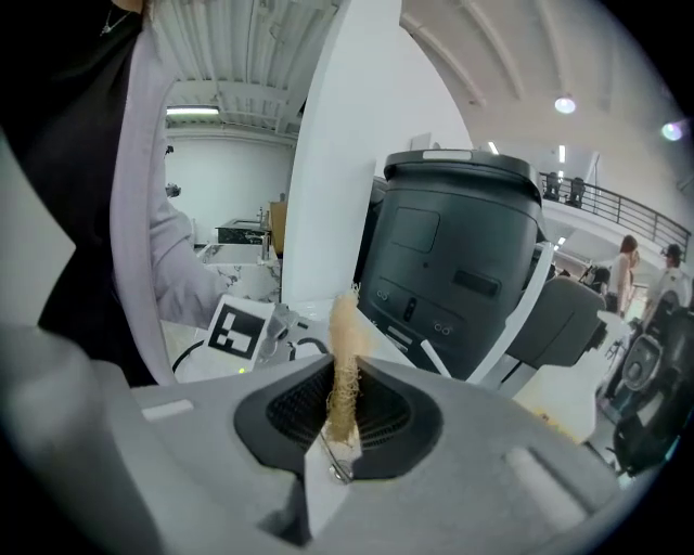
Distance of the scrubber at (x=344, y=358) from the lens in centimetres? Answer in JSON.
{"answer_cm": 9.1}
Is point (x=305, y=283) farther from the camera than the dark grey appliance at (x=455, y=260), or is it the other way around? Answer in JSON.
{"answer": "point (x=305, y=283)"}
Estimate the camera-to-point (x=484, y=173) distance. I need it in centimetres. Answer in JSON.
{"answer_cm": 29.1}
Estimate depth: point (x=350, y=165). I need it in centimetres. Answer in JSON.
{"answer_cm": 45.6}
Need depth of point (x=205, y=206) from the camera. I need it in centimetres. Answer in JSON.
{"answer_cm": 246.5}
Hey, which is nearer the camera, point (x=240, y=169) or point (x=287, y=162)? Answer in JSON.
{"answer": "point (x=240, y=169)"}
